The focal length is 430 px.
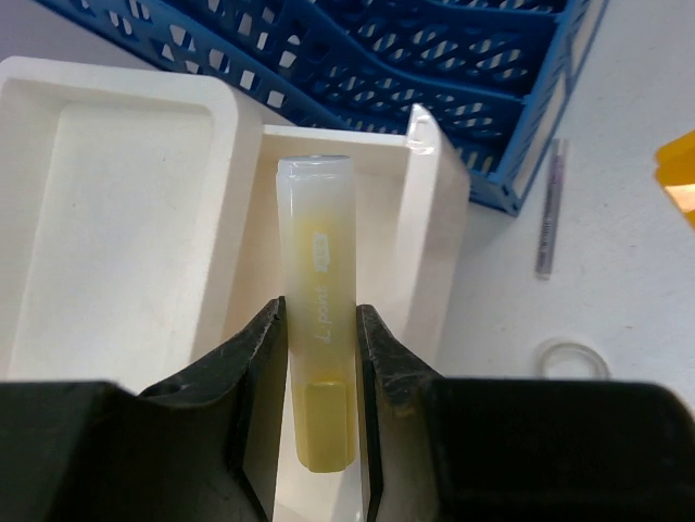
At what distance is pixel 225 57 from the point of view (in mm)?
237

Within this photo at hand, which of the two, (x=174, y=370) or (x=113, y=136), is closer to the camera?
(x=174, y=370)

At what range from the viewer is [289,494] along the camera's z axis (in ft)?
0.900

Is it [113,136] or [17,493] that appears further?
[113,136]

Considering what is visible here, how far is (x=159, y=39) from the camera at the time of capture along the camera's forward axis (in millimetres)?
243

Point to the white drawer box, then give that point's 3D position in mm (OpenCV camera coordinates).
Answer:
(119, 207), at (-137, -36, 264)

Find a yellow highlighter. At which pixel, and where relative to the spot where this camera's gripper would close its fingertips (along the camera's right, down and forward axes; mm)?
(317, 238), offset (-2, -25, -14)

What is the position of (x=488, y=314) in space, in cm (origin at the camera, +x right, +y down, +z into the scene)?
(13.4, 4.5, 38.4)

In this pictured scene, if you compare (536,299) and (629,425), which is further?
(536,299)

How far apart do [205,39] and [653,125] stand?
0.338 metres

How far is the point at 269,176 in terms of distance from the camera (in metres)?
0.260

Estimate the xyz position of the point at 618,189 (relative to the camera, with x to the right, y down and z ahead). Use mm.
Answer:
(227, -61, 343)

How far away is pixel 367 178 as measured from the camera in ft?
0.873

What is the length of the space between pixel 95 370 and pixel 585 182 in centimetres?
39.5

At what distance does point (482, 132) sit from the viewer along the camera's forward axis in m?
0.342

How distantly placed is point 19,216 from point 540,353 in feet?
1.376

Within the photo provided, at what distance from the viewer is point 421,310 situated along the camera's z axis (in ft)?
0.674

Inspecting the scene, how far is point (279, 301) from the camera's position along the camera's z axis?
0.461 ft

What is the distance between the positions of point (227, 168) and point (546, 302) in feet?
0.946
